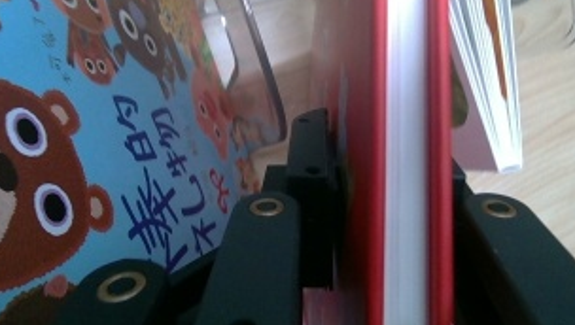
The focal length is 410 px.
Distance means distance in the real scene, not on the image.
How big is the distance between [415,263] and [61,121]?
9.3cm

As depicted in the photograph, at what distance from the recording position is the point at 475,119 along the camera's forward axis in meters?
0.191

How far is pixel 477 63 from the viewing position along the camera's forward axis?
185 mm

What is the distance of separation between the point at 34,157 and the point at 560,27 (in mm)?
237

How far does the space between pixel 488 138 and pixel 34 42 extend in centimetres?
18.0

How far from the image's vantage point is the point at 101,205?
11.4cm

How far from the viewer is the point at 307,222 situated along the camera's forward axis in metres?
0.086

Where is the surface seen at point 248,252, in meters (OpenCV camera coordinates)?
(-0.006, 0.014, 0.066)

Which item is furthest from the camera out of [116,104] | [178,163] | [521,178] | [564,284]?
[521,178]

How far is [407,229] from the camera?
0.209ft

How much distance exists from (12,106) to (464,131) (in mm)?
184

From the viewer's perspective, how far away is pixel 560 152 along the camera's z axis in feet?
1.206

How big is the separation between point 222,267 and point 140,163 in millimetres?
89

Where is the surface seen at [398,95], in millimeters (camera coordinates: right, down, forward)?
(18, -11, 64)

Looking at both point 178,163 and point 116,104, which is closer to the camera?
point 116,104

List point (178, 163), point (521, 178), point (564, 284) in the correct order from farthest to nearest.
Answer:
point (521, 178) → point (178, 163) → point (564, 284)

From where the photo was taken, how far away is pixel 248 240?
0.068 m

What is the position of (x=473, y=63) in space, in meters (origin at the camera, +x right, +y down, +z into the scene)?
(0.088, -0.047, 0.185)

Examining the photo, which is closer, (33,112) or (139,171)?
(33,112)

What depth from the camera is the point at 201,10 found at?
286mm

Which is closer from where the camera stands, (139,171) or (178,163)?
(139,171)

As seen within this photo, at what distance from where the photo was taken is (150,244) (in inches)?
5.16

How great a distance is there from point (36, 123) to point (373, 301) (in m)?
0.086
